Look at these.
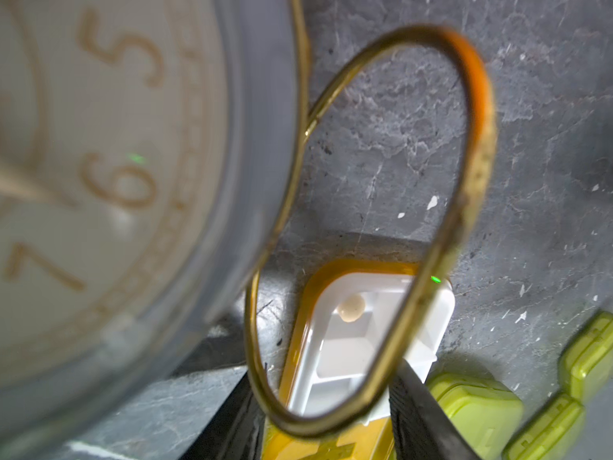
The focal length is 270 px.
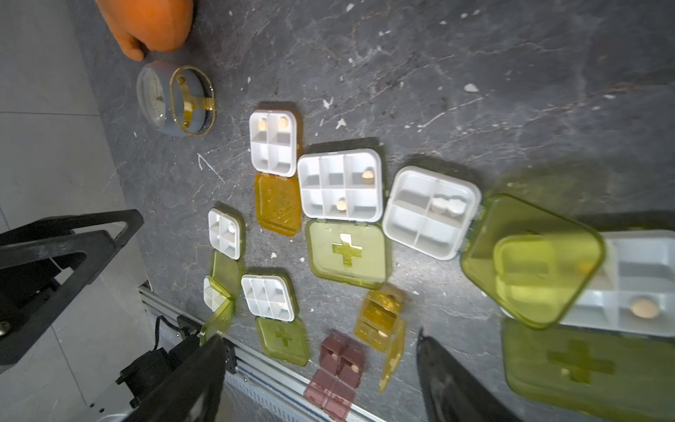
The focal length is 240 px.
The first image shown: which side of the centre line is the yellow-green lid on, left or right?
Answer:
right
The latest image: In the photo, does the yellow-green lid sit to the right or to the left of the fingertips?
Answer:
right
